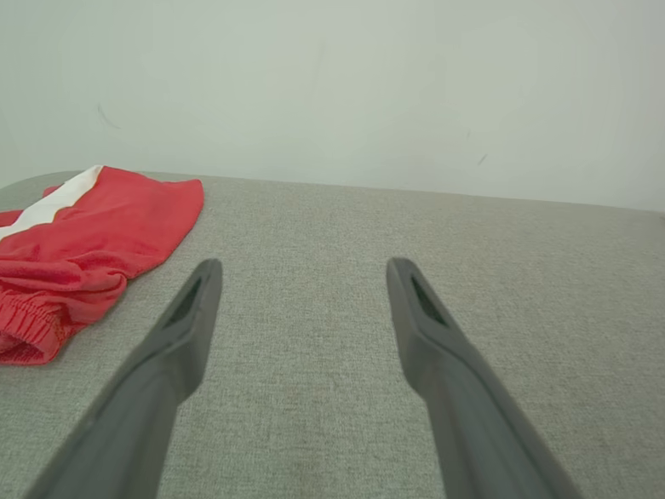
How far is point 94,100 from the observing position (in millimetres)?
547

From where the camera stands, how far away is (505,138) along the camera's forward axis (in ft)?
2.030

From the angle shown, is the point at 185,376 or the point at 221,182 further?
the point at 221,182

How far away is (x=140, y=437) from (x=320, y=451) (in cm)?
14.7

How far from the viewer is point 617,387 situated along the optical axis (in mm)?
246

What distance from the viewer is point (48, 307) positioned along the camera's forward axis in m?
0.200

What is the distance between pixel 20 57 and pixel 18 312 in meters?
0.514

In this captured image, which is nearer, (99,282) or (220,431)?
(220,431)

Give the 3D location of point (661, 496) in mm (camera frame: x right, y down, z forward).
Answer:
(150, 113, 199)

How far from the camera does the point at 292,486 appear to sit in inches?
7.17

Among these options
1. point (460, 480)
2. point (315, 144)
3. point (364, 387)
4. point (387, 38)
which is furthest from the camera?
point (315, 144)

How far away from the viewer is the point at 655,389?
0.248 meters

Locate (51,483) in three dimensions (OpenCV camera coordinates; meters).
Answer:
(-0.038, 0.032, 0.053)

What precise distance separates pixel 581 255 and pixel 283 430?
0.983 ft

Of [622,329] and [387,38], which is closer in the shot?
[622,329]

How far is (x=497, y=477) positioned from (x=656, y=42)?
28.45 inches

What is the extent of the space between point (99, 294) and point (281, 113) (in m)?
0.414

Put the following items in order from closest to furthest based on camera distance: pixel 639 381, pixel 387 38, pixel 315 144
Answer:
pixel 639 381
pixel 387 38
pixel 315 144

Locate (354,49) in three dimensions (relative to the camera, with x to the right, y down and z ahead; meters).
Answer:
(0.029, -0.266, 0.543)

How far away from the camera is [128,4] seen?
0.495 meters

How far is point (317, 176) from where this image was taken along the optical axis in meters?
0.624

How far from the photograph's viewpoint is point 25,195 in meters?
0.401

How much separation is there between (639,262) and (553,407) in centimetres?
21.4
